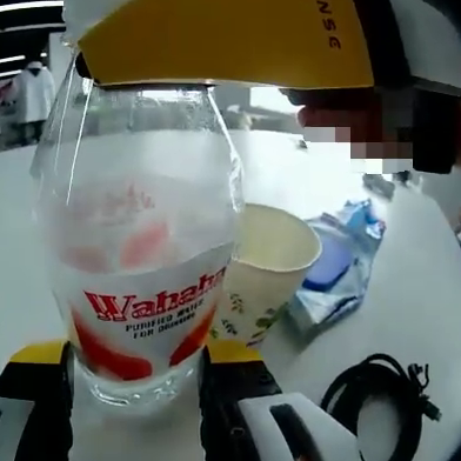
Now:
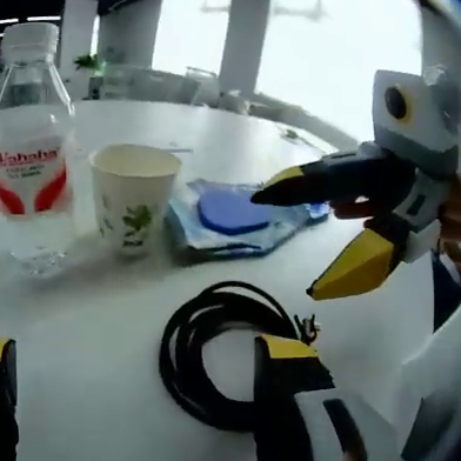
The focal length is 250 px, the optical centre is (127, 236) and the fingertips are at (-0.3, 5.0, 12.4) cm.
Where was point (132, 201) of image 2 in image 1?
[275, 301]
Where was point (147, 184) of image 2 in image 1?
[300, 276]
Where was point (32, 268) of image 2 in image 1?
[123, 397]
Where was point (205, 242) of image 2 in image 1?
[320, 311]
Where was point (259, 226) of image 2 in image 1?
[345, 270]
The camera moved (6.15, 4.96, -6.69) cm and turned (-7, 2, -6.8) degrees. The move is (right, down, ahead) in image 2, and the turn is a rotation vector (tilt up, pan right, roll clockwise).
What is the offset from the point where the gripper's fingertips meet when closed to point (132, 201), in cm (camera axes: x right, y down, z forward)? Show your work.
Same point in image 1: (275, 301)
Lens distortion: too large to triangulate
Depth by eye ≈ 17.4 cm
Right of the camera = (x - centre x) × depth / focal length = (132 - 127) × 17.4 / 250 = 0.3 cm
Down from the camera = (y - centre y) × depth / focal length = (201 - 236) × 17.4 / 250 = -2.4 cm
Offset = (right, down, depth) - fingertips = (0.3, -2.4, 17.4) - (-0.3, 5.0, 12.4) = (0.6, -7.4, 5.0) cm
Would the fingertips close on that exact spot? no
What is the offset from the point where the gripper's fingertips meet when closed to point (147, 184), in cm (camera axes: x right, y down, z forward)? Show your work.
Same point in image 1: (300, 276)
Lens distortion: too large to triangulate
Depth by eye ≈ 16.5 cm
Right of the camera = (x - centre x) × depth / focal length = (147 - 127) × 16.5 / 250 = 1.3 cm
Down from the camera = (y - centre y) × depth / focal length = (184 - 236) × 16.5 / 250 = -3.4 cm
Offset = (right, down, depth) - fingertips = (1.3, -3.4, 16.5) - (-0.3, 5.0, 12.4) = (1.6, -8.4, 4.1) cm
Would the fingertips close on that exact spot? no
